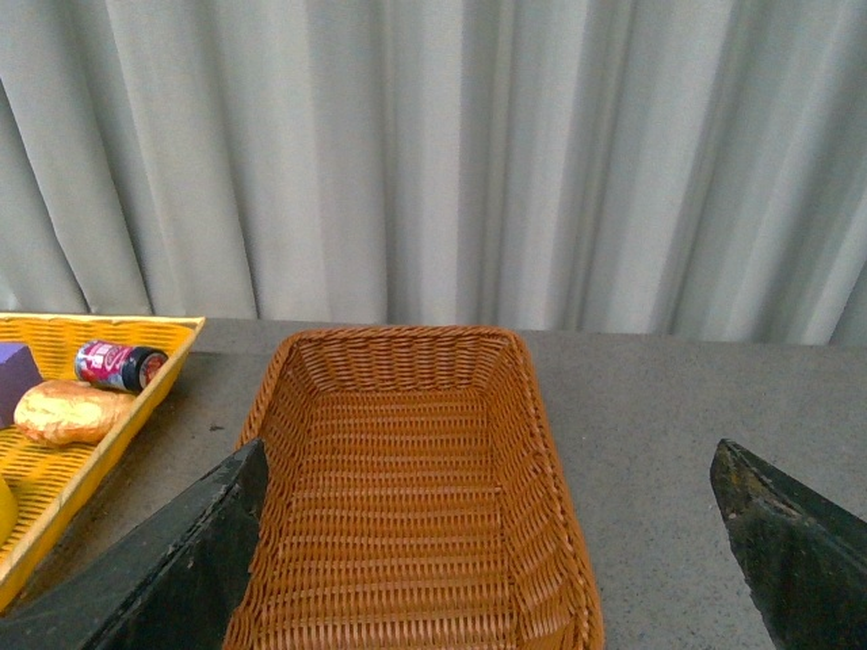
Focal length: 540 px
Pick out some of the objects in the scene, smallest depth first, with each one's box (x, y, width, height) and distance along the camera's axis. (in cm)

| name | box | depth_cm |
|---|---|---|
| yellow round object | [0, 477, 18, 67] | 41.4 |
| brown wicker basket | [224, 326, 379, 324] | 43.1 |
| yellow plastic crate | [0, 314, 205, 297] | 44.6 |
| bread roll | [14, 381, 121, 66] | 46.2 |
| purple box | [0, 343, 42, 86] | 50.6 |
| dark red can | [75, 340, 93, 53] | 52.6 |
| gray curtain | [0, 0, 867, 344] | 57.8 |

